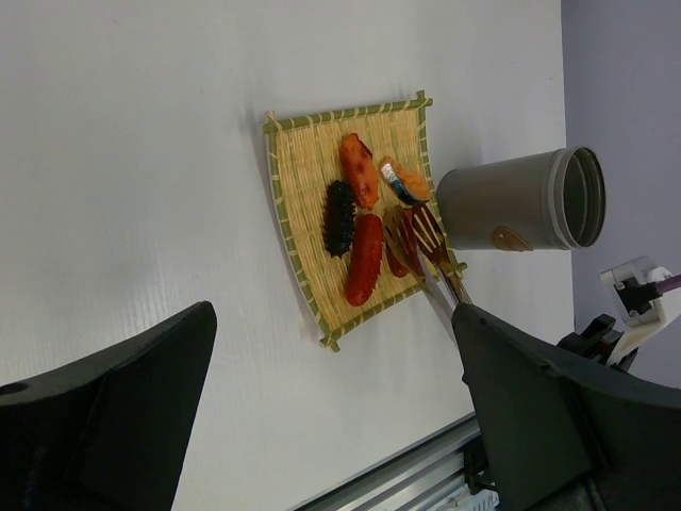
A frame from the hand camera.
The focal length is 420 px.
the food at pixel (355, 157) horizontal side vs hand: Right
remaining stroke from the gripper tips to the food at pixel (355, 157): 259 mm
